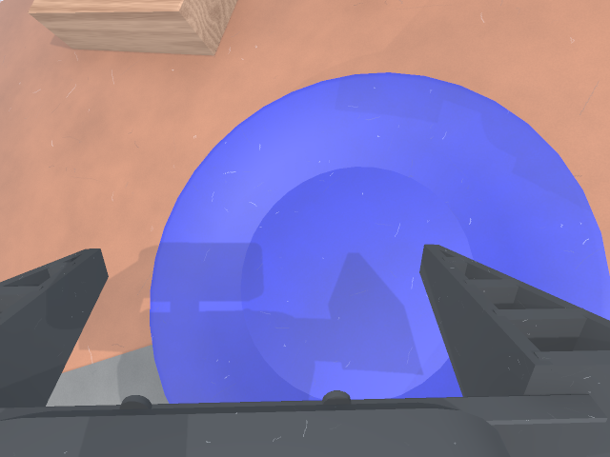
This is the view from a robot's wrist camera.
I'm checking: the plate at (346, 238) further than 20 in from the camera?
No
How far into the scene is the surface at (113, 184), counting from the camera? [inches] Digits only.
11.8
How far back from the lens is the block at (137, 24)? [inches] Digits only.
11.6
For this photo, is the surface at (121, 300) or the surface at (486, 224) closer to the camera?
surface at (486, 224)
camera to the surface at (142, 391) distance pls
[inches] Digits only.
9.3
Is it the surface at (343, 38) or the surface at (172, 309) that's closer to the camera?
surface at (172, 309)
